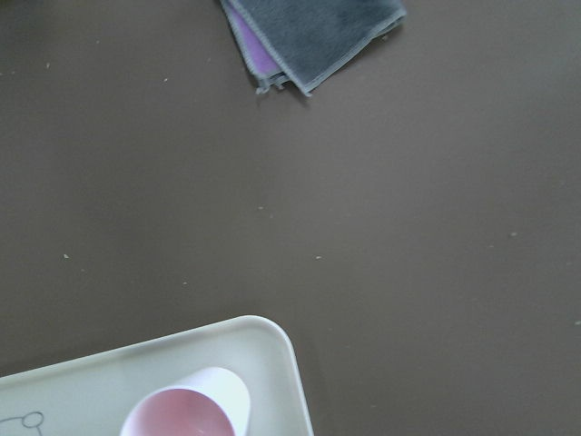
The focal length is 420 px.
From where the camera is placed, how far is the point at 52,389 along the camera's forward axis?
347mm

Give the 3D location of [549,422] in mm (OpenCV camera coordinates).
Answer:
(193, 154, 312)

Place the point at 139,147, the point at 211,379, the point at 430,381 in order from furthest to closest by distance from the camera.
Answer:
the point at 139,147
the point at 430,381
the point at 211,379

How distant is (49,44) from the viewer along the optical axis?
37.2 cm

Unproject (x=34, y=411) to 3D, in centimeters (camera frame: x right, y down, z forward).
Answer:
(-21.4, 16.1, 34.7)

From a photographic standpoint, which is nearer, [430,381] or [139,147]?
[430,381]

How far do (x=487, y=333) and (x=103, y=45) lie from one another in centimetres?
39.7

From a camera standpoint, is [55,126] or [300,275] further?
[55,126]

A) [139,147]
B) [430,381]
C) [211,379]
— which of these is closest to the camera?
[211,379]

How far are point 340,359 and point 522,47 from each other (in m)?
0.287

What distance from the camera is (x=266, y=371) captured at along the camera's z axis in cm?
33.3

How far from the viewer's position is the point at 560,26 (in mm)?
333

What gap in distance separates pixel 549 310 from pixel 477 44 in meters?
0.215

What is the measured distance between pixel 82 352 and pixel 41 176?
155 mm

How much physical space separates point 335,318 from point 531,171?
191mm

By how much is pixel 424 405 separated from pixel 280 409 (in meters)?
0.111

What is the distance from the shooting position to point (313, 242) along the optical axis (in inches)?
13.30

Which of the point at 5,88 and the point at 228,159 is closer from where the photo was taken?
the point at 228,159

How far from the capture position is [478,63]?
336 mm

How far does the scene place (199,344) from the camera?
33.9 centimetres

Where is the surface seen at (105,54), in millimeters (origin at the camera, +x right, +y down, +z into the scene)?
(-162, -141, 366)

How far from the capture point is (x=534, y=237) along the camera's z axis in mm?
323

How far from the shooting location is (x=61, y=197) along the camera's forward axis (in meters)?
0.360
